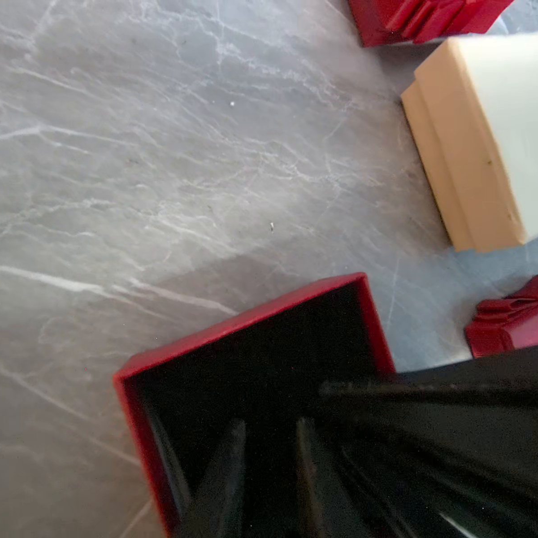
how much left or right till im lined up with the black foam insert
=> Left: 0.008 metres
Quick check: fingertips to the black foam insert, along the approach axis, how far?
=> 0.023 metres
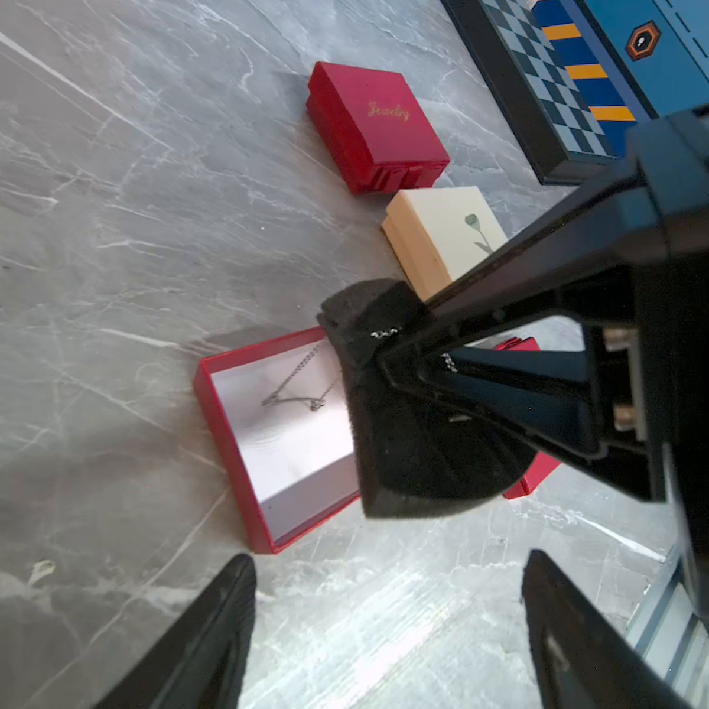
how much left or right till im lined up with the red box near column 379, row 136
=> Left: 0.009 metres
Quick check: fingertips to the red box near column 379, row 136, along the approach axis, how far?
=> 0.252 metres
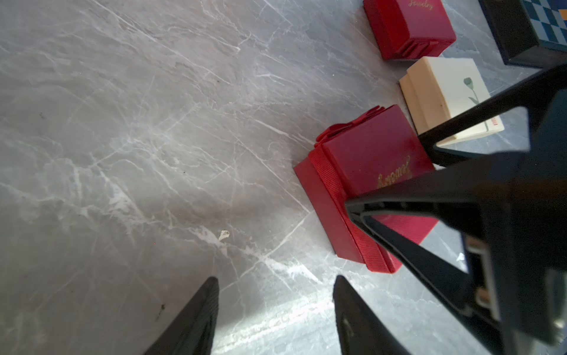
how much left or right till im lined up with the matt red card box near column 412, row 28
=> Right: 0.144 metres
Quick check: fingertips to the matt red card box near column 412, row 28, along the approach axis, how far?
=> 0.191 metres
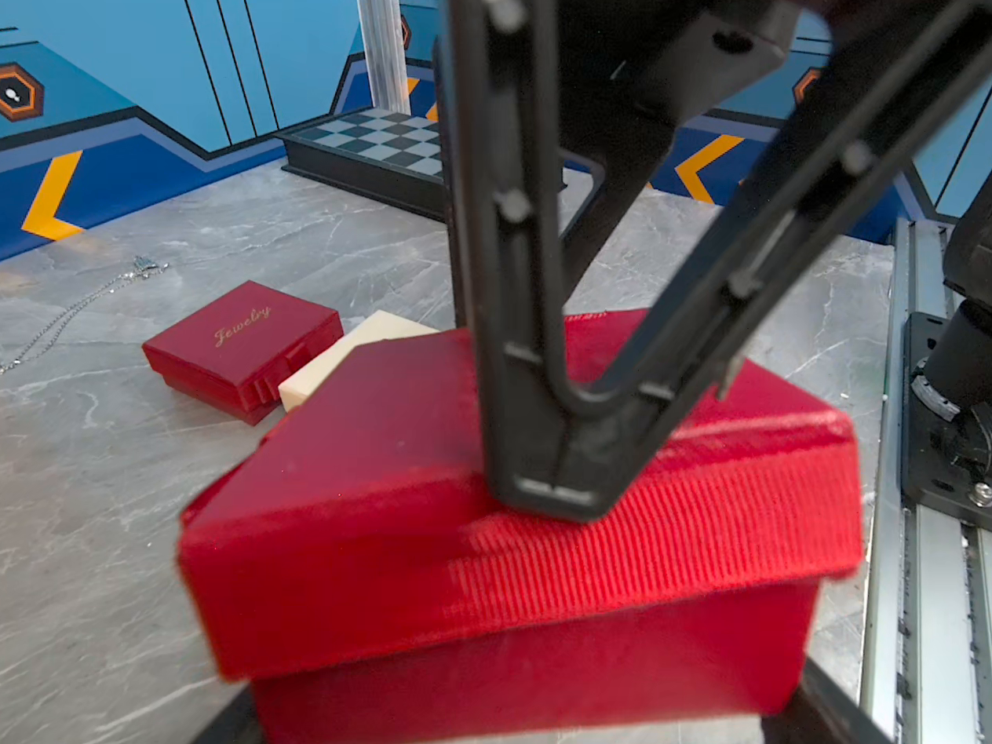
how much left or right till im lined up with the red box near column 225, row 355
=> Left: 0.194 metres
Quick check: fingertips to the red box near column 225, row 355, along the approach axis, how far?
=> 0.230 metres
